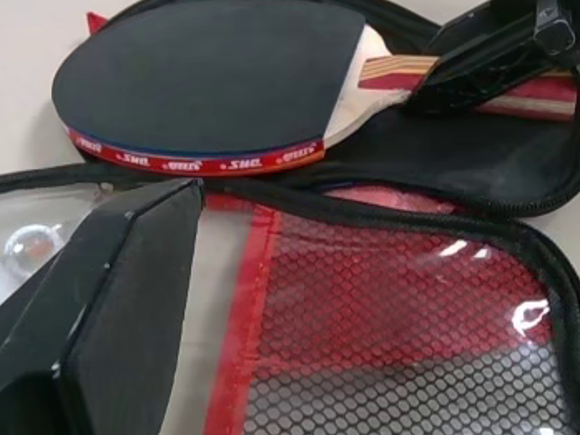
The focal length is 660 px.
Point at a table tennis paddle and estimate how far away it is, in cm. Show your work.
Position in the image: (248, 75)
Endpoints: (52, 91), (419, 80)
Size in the image = √((419 - 52)² + (91 - 80)²) = 367 px
Actual size ≈ 17.9 cm
Distance from the camera = focal length · actual size / size in the image = 660 · 17.9 / 367 = 32.2 cm
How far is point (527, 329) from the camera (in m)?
0.218
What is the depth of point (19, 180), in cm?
29.3
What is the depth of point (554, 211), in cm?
26.0
